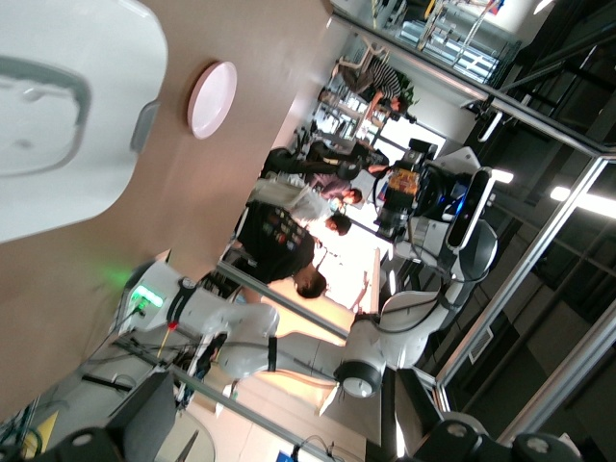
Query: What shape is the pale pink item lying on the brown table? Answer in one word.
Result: Round
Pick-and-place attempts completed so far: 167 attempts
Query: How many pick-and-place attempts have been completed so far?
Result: So far, 167 attempts have been completed.
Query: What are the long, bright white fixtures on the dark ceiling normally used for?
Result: Lighting the room
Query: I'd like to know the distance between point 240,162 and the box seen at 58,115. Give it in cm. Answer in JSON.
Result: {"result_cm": 102.0}
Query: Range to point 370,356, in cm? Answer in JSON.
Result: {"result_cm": 87.9}
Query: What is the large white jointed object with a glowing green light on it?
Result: It is a robot arm.
